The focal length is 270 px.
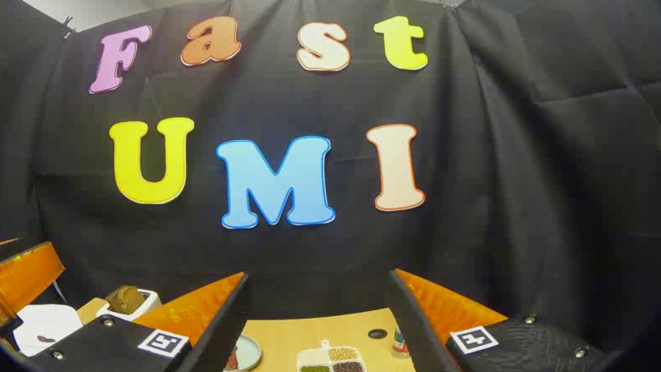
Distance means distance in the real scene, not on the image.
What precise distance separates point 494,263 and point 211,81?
1.221 m

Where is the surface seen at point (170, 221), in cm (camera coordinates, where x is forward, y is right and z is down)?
(73.9, -50.5, 13.9)

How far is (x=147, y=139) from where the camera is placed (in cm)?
71.8

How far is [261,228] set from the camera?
0.792 m

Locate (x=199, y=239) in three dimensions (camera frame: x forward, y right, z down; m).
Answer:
(0.758, -0.407, 0.200)

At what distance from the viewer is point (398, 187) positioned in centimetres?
86.4

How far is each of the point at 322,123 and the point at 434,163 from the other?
42.1cm

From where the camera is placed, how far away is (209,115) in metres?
0.763

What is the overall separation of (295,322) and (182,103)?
2.888 ft

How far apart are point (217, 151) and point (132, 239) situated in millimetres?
469

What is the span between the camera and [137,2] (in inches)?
45.80

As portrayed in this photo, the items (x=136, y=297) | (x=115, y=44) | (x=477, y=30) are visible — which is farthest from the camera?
(x=477, y=30)

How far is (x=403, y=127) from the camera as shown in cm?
87.5

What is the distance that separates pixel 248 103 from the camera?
0.788 meters

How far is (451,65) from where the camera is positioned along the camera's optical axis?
904 mm

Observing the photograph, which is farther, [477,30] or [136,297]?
[477,30]

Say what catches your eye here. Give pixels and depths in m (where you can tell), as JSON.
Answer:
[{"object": "divided dish", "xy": [332, 363], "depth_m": 0.522}, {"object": "white rice cooker", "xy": [47, 326]}]

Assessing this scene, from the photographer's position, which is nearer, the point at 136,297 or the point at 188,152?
the point at 136,297
